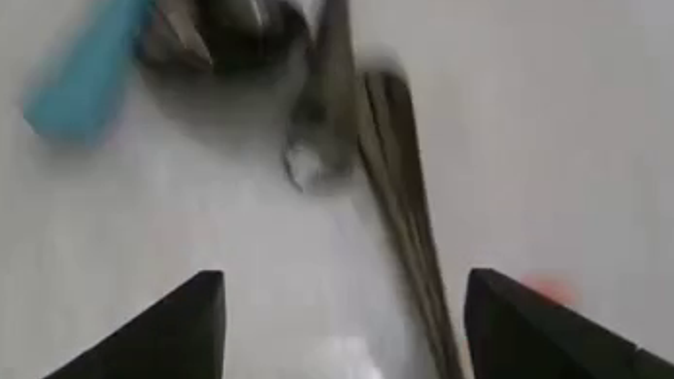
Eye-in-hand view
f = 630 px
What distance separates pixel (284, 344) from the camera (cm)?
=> 13.7
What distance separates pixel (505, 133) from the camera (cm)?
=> 16.9
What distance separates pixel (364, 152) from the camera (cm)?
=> 15.8
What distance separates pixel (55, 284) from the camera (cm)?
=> 13.8
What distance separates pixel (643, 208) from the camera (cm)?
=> 16.2
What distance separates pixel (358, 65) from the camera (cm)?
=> 17.5
